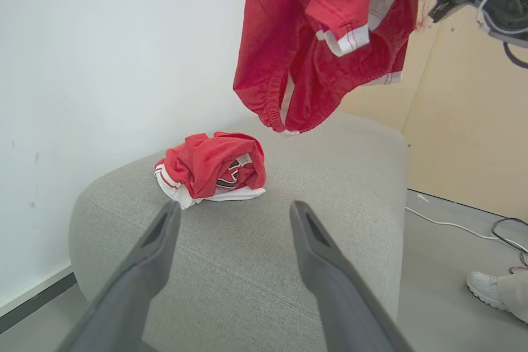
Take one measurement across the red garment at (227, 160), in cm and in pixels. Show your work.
Actual span ≈ 14.9 cm
Edge pixels: (166, 171), (263, 155)
Span in the image = √((263 − 166)² + (171 − 155)²) = 98 px
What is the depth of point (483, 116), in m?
1.27
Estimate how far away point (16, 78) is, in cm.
45.4
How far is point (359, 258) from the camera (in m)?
0.39
